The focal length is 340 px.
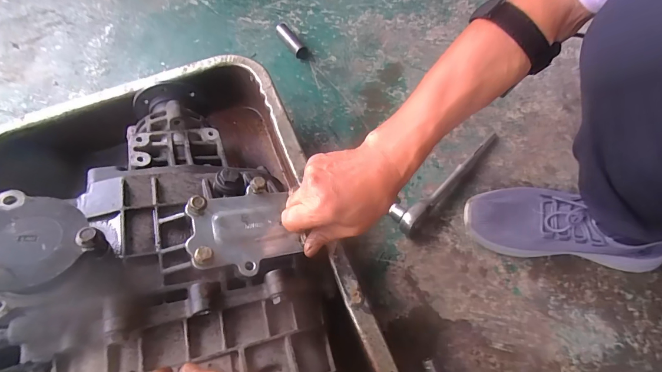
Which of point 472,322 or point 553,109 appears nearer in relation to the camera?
point 472,322

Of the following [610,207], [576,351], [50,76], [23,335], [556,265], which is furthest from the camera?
[50,76]

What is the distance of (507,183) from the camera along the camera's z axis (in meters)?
0.546

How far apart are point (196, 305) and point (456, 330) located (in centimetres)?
33.9

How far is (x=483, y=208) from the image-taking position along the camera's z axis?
48.6cm

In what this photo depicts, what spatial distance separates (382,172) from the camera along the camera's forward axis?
315 mm

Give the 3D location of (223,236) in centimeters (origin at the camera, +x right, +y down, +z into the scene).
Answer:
(-10.5, 5.0, 33.1)

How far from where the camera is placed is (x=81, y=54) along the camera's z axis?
2.222 ft

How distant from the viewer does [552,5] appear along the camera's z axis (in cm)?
28.7

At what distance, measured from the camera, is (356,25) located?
2.279 ft

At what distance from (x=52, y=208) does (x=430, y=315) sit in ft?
1.441

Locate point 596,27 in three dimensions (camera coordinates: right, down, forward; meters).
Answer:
(0.175, -0.104, 0.223)

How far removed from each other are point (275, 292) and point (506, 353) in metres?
0.324

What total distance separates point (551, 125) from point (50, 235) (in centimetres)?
69.9

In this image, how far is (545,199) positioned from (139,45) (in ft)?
2.561

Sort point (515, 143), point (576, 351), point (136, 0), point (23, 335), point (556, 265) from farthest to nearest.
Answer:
point (136, 0), point (515, 143), point (556, 265), point (576, 351), point (23, 335)

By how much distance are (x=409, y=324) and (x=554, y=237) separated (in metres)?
0.224

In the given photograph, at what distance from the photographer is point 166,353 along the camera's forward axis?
0.287m

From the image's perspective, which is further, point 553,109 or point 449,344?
point 553,109

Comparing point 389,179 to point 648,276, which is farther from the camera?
point 648,276

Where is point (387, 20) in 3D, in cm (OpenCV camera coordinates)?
(11.8, -34.3, 70.3)

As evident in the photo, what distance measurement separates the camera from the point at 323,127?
60.1 centimetres

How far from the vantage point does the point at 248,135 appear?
1.934 feet
